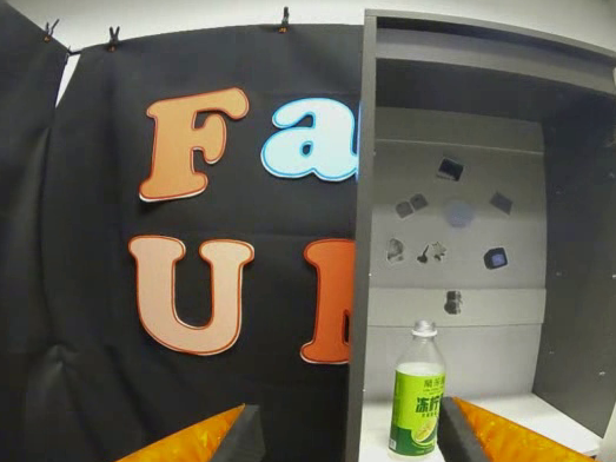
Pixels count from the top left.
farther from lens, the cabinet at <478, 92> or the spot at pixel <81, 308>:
The spot at pixel <81, 308>
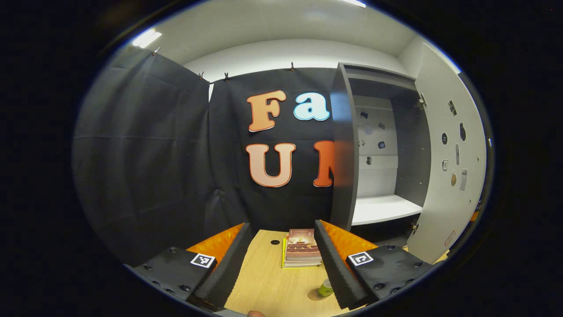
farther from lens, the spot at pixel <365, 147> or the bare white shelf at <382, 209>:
The spot at pixel <365, 147>
